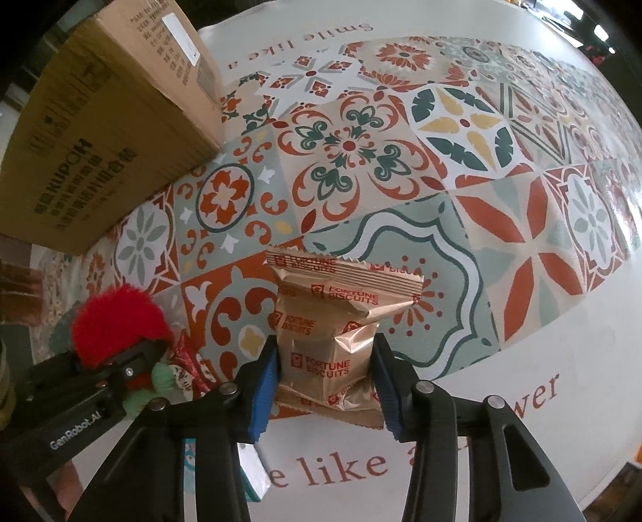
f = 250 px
I want to know how far pixel (414,153) is from the camera. (Unit: centimeters) Roughly is fine. Answer in JSON.
Answer: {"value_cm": 14}
I want to know how far pixel (281,381) is from the camera. (Unit: centimeters) Roughly is fine. Answer in JSON.
Answer: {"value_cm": 11}
I want to know how far pixel (284,244) is from the camera. (Unit: centimeters) Roughly is fine. Answer in JSON.
Answer: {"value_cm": 14}
I want to know how far pixel (219,155) is from the camera. (Unit: centimeters) Roughly is fine. Answer in JSON.
Answer: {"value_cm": 16}
I want to know how far pixel (469,176) is from the camera. (Unit: centimeters) Roughly is fine. Answer in JSON.
Answer: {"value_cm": 13}
I want to know how far pixel (348,300) is from the camera. (Unit: centimeters) Roughly is fine. Answer in JSON.
Answer: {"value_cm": 10}
